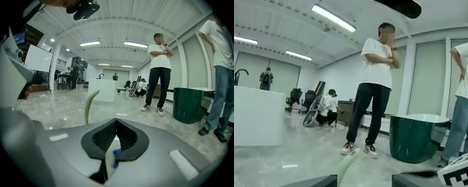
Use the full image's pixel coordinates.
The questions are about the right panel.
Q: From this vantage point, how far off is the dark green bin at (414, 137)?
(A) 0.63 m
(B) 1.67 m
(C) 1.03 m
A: C
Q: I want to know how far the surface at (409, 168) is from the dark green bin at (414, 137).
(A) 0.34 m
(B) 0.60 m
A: A
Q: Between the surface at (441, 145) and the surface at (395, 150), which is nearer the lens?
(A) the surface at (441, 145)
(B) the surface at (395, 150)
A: B
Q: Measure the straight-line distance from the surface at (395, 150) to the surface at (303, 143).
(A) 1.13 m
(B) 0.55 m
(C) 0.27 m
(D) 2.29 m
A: A
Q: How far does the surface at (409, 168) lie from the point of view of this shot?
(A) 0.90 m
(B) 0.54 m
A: A
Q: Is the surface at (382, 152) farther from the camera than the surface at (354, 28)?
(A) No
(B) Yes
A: A
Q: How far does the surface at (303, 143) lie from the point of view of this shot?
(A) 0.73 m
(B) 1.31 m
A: B
